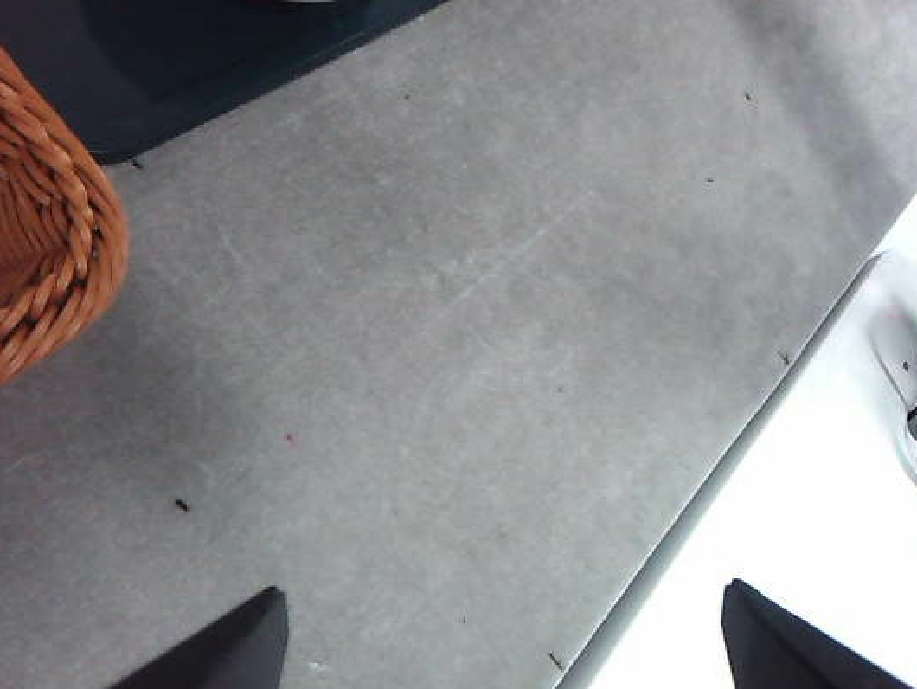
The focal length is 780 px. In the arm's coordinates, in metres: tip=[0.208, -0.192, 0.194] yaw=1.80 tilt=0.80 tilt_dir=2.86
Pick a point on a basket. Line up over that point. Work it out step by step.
Basket: at (35, 238)
Where the gripper would land: (283, 646)
Gap right in the image ≈ -0.087 m
Gap up in the image ≈ 0.106 m
Image right, in the arm's axes = (cos(yaw), sin(yaw)) = (cos(1.80), sin(1.80)) = (-0.227, 0.974)
Image up, in the arm's axes = (-sin(yaw), cos(yaw)) = (-0.974, -0.227)
Move = gap right × image right + gap up × image up = -0.087 × (-0.227, 0.974) + 0.106 × (-0.974, -0.227) = (-0.083, -0.109) m
Target = tip + move = (0.208, -0.192) + (-0.083, -0.109) = (0.125, -0.301) m
Length of the move = √((-0.083)² + (-0.109)²) = 0.137 m
Lined up before moving (within 0.02 m)? 0.137 ≥ 0.02, so no
